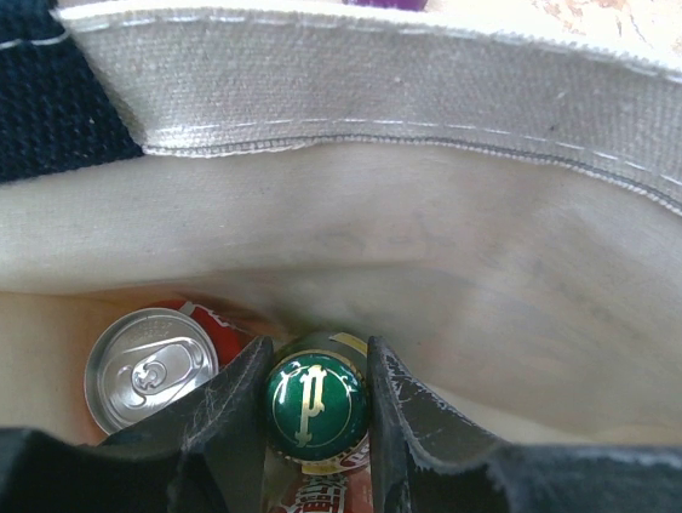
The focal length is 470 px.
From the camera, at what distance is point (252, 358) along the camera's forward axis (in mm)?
118

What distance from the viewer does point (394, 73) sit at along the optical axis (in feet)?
0.214

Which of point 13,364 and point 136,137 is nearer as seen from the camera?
point 136,137

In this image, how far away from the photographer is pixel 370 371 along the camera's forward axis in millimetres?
120

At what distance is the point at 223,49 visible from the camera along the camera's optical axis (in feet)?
0.204

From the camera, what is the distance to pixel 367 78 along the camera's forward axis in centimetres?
6.7

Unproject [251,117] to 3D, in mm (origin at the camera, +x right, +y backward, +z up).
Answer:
(-14, -74, 22)

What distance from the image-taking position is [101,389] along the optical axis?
0.617ft

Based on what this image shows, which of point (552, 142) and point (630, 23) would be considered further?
point (630, 23)

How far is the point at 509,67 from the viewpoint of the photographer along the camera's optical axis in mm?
61

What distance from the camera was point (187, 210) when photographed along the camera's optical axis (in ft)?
0.325

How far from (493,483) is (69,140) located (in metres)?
0.069

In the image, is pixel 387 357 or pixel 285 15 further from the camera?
pixel 387 357

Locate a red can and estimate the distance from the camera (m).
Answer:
[149,369], 0.188 m

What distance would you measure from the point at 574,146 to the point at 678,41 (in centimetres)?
37.3

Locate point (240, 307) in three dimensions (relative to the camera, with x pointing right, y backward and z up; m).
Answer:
(-0.043, -0.204, -0.022)

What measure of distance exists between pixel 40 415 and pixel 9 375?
2.0 cm

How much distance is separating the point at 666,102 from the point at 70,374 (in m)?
0.206

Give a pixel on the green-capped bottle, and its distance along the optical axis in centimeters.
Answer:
[314,410], 10.8 centimeters
